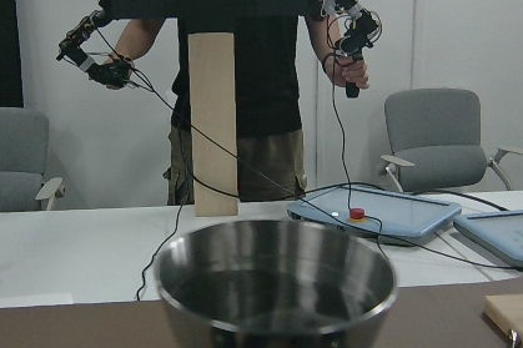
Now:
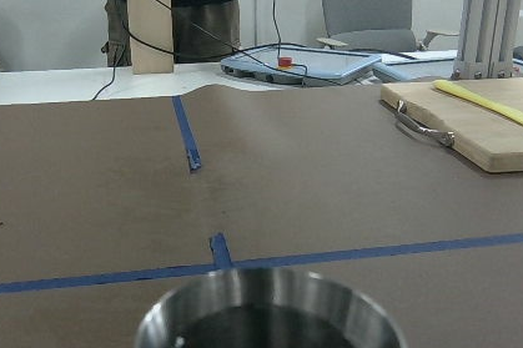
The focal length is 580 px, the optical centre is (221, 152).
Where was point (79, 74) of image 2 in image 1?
[141, 215]
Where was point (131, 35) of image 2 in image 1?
[195, 178]
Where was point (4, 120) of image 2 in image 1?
[64, 331]
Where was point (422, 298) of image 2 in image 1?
out of view
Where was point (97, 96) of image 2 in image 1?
[159, 249]
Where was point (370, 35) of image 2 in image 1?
[436, 153]
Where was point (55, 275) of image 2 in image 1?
out of view
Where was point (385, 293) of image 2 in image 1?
out of view
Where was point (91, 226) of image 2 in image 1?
out of view
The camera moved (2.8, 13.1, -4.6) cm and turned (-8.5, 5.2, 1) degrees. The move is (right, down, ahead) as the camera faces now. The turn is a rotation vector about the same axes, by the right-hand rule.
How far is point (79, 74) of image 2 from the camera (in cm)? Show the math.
Match in image 1: (141, 215)
Lens distortion: small
Without the rotation = (141, 215) rotated by (8.5, -5.2, -1) degrees = (87, 131)
Shift in y = 131 - 74 = 57 px
Pixels from centre = 131 - 152 = -21 px
Depth = (focal length * move down - pixels from centre * move ahead) / shift = (580 * 13.1 - (-21) * (-4.6)) / 57 = (7598 - 96.6) / 57 = 7501.4 / 57 = 131.6 cm
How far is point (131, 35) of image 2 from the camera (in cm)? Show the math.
Match in image 1: (195, 178)
Lens distortion: small
Without the rotation = (195, 178) rotated by (8.5, -5.2, -1) degrees = (141, 92)
Shift in y = 92 - 35 = 57 px
Pixels from centre = 92 - 152 = -60 px
Depth = (focal length * move down - pixels from centre * move ahead) / shift = (580 * 13.1 - (-60) * (-4.6)) / 57 = (7598 - 276) / 57 = 7322 / 57 = 128.5 cm
